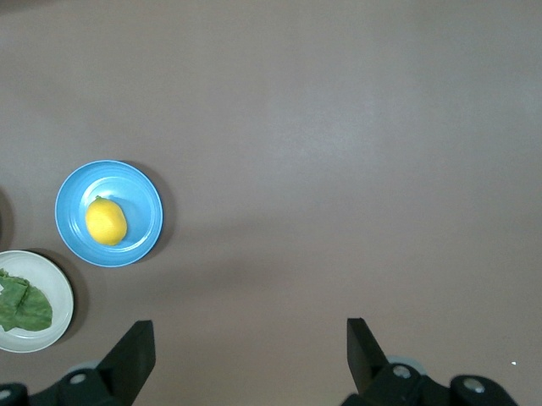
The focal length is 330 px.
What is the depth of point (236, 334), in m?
0.642
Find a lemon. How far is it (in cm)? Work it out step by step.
Pixel: (104, 217)
Edges: (99, 243), (113, 201)
Size in the image = √((113 - 99)² + (243 - 201)²) = 44 px
Actual size ≈ 7.7 cm
Distance from the camera = focal length × actual size / size in the image = 330 × 7.7 / 44 = 57.8 cm
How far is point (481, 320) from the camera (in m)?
0.639
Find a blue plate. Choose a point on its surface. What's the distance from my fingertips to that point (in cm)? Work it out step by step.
Where the fingertips would meet: at (251, 323), depth ≈ 16.4 cm
Blue plate: at (115, 181), depth ≈ 60.7 cm
Forward = object depth - fingertip depth = 60.7 - 16.4 = 44.3 cm
Right of the fingertips ≈ -28.2 cm
Down from the fingertips ≈ -10.3 cm
Straight-line distance = √(forward² + right² + down²) = √(44.3² + (-28.2)² + (-10.3)²) = 53.5 cm
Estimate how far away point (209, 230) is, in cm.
62.4
